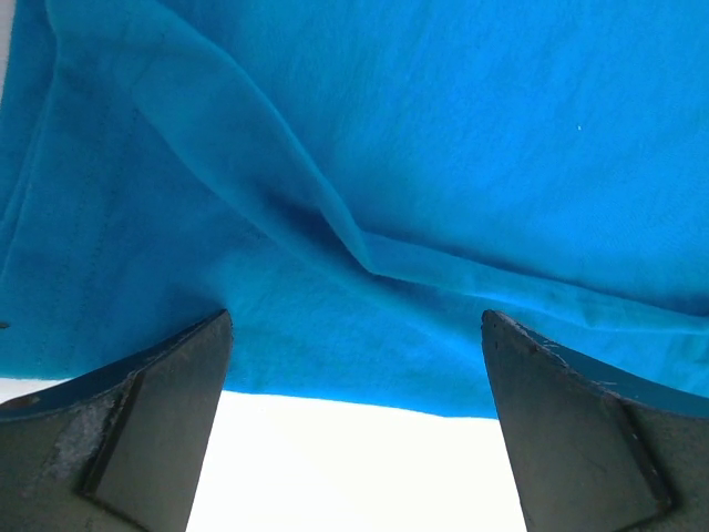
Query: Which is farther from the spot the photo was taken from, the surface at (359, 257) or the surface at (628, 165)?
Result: the surface at (628, 165)
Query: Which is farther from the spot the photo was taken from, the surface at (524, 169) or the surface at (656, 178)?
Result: the surface at (656, 178)
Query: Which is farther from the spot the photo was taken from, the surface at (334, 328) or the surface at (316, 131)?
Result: the surface at (334, 328)
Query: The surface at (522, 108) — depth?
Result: 16.7 cm
